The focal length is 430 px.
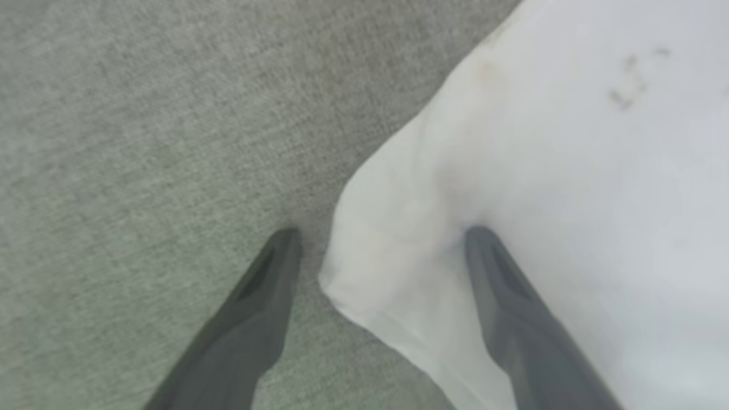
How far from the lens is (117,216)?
9.7cm

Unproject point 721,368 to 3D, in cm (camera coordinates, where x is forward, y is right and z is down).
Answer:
(9.2, 8.6, 3.9)

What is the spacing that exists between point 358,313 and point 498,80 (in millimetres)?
59

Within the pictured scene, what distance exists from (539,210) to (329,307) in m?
0.052

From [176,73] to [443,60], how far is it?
55 millimetres

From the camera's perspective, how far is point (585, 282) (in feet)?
0.310

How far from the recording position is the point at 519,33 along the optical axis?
0.080 m

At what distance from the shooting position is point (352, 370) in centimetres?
10.0

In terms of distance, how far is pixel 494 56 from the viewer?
0.082m

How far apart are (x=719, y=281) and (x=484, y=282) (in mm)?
59

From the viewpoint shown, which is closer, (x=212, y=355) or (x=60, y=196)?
(x=212, y=355)

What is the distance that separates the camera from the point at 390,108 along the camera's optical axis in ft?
0.286

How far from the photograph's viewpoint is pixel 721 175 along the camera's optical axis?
0.286 ft

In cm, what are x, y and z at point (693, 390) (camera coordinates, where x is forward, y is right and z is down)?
(9.4, 8.0, 4.5)

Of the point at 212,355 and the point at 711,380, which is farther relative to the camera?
the point at 711,380

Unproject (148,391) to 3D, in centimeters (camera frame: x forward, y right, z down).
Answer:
(10.5, -5.3, 4.6)

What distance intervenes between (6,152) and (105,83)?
29 mm

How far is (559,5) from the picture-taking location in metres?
0.079

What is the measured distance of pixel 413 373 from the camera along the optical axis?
9.9 centimetres
